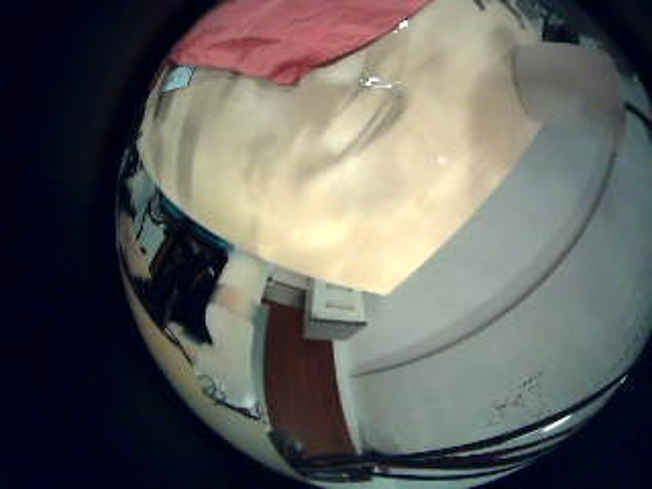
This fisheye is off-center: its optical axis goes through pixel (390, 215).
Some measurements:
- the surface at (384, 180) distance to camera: 22 centimetres
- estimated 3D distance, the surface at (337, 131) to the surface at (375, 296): 120 centimetres
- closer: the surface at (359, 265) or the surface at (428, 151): The surface at (428, 151)
